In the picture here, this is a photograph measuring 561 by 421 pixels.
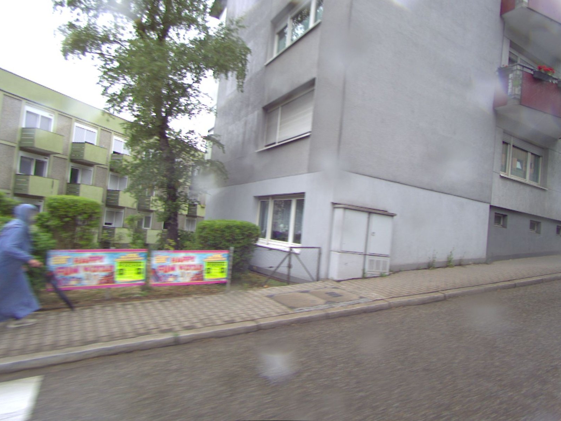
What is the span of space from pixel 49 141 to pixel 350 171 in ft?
69.0

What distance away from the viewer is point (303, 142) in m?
8.69

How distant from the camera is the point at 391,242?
8.57 m

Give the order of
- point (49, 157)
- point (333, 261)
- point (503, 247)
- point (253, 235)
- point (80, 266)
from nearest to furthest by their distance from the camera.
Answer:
point (80, 266) < point (333, 261) < point (253, 235) < point (503, 247) < point (49, 157)

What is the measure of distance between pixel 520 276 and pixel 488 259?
7.83ft

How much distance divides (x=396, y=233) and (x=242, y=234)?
3922 millimetres

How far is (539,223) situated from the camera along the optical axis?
1259 centimetres

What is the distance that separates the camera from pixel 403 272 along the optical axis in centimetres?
840

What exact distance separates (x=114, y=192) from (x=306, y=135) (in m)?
22.2

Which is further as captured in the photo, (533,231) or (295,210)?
(533,231)

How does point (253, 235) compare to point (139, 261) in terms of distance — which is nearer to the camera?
point (139, 261)

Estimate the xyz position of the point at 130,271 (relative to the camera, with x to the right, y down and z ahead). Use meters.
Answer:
(-2.49, 0.97, 5.70)

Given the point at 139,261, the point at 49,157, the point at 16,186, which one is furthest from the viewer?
the point at 49,157

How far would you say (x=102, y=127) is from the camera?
1025 inches

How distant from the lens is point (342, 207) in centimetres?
742

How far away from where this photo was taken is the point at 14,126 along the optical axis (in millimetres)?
20513

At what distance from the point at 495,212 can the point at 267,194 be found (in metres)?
7.51

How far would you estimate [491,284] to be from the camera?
25.2 ft

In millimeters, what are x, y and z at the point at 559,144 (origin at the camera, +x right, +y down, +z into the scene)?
(10440, -2396, 13137)

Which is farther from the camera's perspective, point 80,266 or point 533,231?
point 533,231

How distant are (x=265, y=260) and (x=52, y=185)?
18361 mm

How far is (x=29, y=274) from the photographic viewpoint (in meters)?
4.28

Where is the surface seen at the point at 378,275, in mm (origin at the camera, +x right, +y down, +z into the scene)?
(2243, 1431, 7933)
